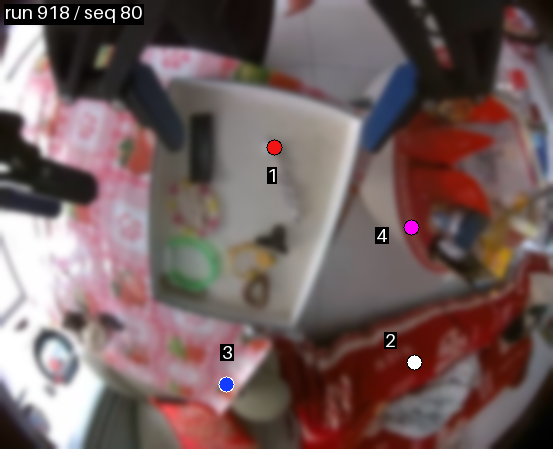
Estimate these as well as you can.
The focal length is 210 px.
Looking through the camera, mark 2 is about 678 millimetres away.
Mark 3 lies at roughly 382 millimetres from the camera.
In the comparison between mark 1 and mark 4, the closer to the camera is mark 1.
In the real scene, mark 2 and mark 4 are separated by 780 millimetres, point to point.
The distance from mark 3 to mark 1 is 527 millimetres.
